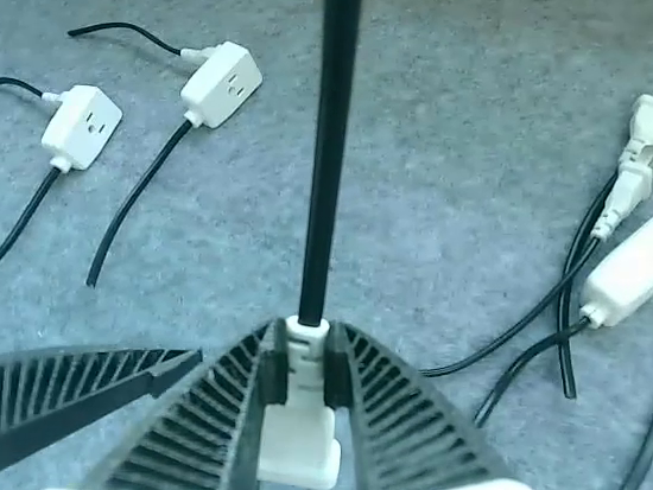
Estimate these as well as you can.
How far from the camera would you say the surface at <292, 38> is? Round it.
15 inches from the camera.

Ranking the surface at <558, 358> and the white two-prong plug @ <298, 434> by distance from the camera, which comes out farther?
That's the surface at <558, 358>.

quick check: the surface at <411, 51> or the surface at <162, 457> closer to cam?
Looks like the surface at <162, 457>.

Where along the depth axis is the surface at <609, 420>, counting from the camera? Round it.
The depth is 8 inches.

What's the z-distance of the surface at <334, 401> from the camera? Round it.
Its depth is about 5 inches.

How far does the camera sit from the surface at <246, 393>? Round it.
Roughly 4 inches from the viewpoint.

